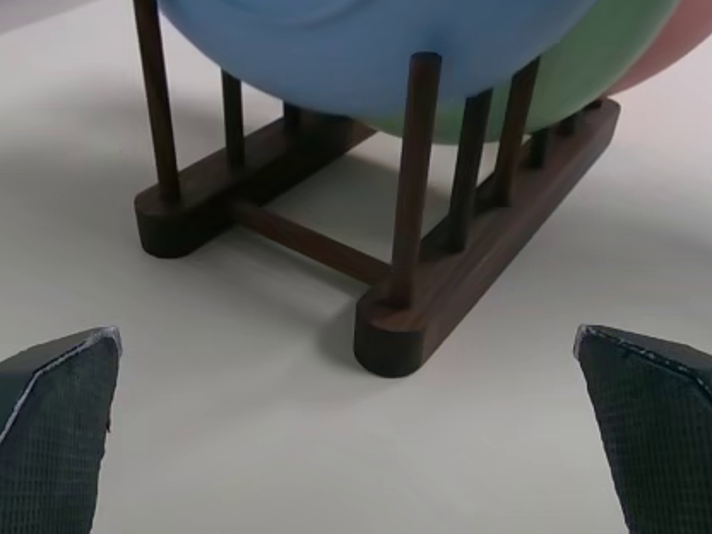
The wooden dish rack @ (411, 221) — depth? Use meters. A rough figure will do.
0.20

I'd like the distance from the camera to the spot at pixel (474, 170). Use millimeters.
226

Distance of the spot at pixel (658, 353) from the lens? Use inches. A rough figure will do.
3

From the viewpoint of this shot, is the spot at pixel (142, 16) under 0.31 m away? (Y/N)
Y

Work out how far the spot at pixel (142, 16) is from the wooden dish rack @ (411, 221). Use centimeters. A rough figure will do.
12

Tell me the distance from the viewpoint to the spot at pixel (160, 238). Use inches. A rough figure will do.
10

